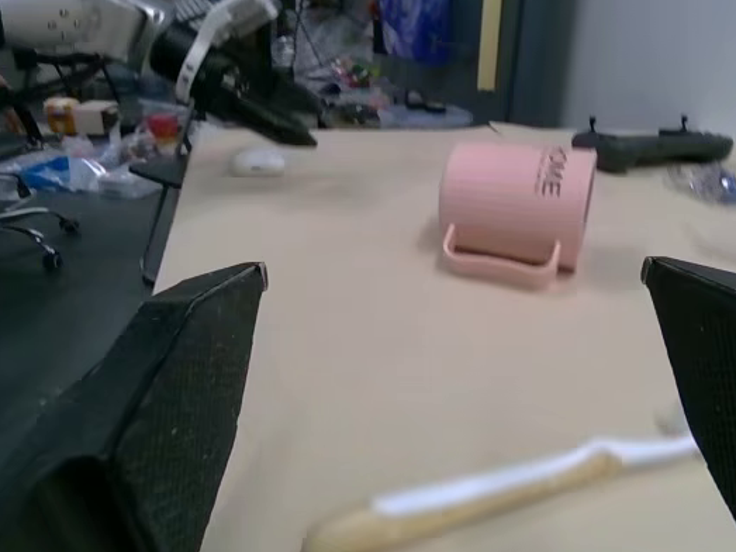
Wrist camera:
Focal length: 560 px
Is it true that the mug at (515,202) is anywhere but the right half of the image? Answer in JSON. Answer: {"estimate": "no"}
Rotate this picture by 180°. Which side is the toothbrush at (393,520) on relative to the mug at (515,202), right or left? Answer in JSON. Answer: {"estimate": "right"}
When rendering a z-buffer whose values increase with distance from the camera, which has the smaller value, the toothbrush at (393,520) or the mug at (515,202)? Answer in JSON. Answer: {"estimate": "the toothbrush"}
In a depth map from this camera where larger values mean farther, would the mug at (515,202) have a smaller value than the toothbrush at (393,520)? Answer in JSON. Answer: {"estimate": "no"}
